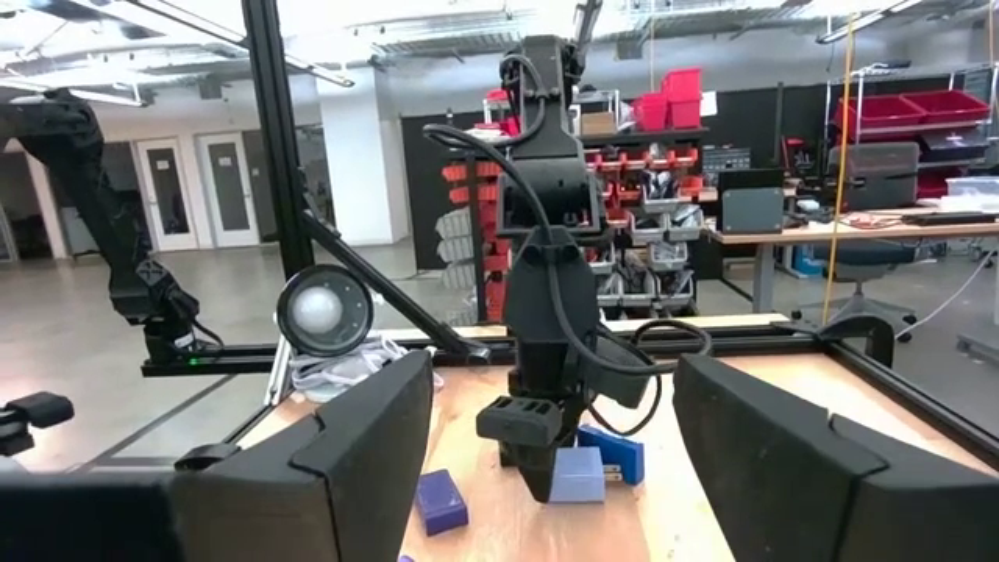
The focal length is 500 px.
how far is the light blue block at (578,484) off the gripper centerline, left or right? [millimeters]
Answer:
53 millimeters to the right or so.
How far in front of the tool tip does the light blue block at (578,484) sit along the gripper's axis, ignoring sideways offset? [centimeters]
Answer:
Looks like 23.5 centimeters.
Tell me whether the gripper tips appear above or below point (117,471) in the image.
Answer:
In the image, the gripper tips are above point (117,471).
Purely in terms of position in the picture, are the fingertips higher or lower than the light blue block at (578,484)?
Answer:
The fingertips are higher in the picture.
